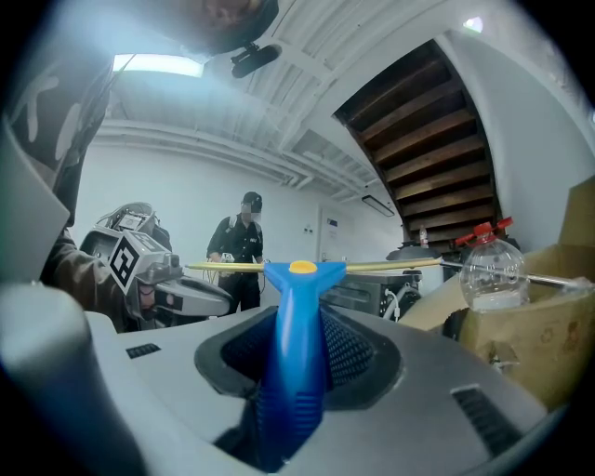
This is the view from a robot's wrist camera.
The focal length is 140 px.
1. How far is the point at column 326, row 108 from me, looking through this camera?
The camera is separated from the point at column 326, row 108 by 43.5 in.
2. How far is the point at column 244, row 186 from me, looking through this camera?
The camera is separated from the point at column 244, row 186 by 79.4 in.
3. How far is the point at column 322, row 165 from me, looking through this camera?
The camera is separated from the point at column 322, row 165 by 76.9 in.
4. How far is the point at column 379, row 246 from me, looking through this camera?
The camera is separated from the point at column 379, row 246 by 138.0 in.
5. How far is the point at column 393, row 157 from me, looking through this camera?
The camera is separated from the point at column 393, row 157 by 50.9 in.
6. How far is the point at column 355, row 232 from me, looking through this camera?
The camera is separated from the point at column 355, row 232 by 121.2 in.
